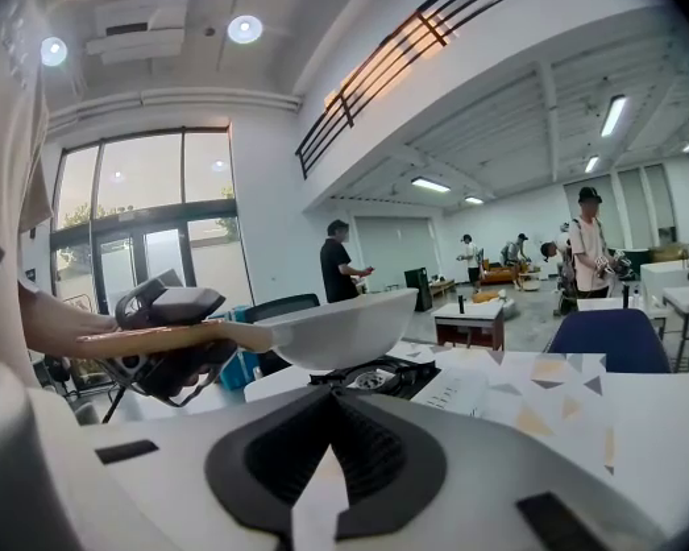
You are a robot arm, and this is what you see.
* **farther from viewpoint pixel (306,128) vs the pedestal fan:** pedestal fan not visible
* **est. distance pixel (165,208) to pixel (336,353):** 3.95 metres
